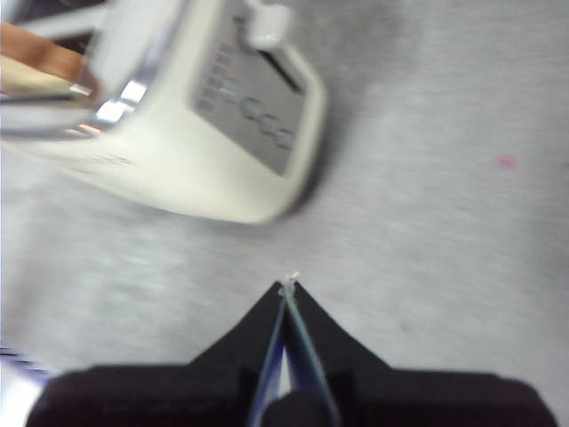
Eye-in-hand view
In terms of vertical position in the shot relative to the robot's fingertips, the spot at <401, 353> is further down.
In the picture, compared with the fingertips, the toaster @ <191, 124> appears higher.
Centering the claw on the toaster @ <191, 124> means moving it 57 mm to the left and 36 mm up.
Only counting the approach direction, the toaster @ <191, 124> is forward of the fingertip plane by 119 mm.
